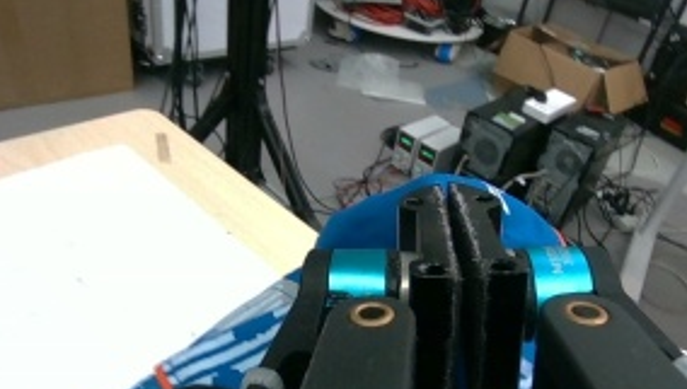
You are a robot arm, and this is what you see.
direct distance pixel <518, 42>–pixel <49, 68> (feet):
6.3
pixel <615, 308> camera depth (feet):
0.2
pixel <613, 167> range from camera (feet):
6.9
